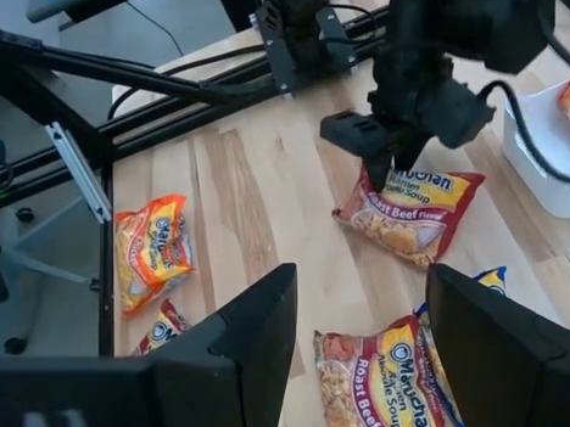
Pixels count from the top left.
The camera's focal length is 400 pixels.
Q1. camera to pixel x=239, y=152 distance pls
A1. 59.2 cm

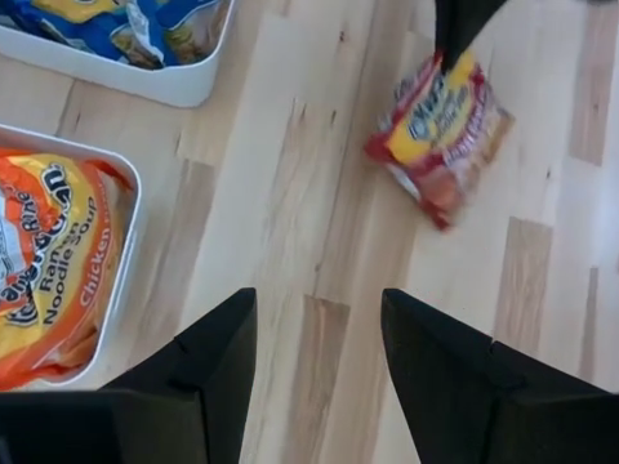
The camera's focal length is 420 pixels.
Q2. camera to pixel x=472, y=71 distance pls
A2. 35.7 cm

